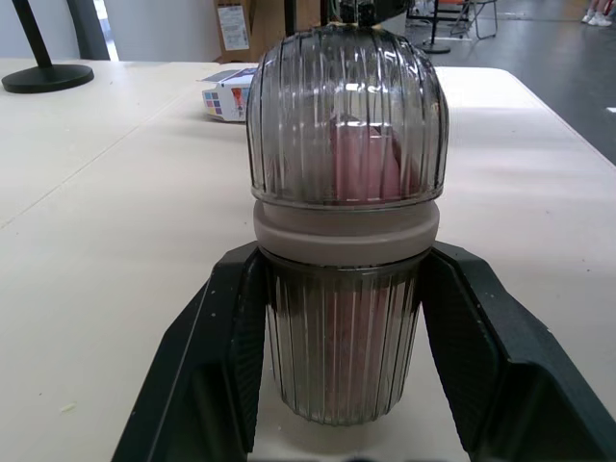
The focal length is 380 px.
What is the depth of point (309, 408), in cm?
10.3
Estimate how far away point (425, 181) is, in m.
0.08
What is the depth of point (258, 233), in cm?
8.4
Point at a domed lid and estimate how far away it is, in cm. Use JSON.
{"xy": [328, 159], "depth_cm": 7.1}
